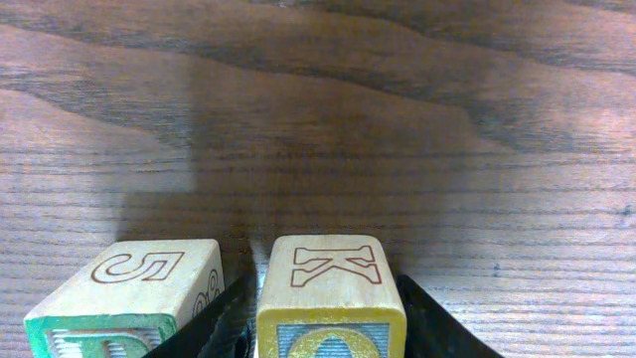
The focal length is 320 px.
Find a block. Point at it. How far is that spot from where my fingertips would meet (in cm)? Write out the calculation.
Where the fingertips would meet: pixel (317, 293), depth ≈ 9.5 cm
Block: pixel (330, 314), depth ≈ 6.4 cm
Forward = object depth − fingertip depth = 6.4 − 9.5 = -3.1 cm
Right of the fingertips ≈ 0.3 cm
Down from the fingertips ≈ -0.7 cm
Total distance = √(forward² + right² + down²) = √((-3.1)² + 0.3² + (-0.7)²) = 3.2 cm
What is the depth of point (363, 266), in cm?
7.7
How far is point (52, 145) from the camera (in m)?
0.082
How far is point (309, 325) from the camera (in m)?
0.064
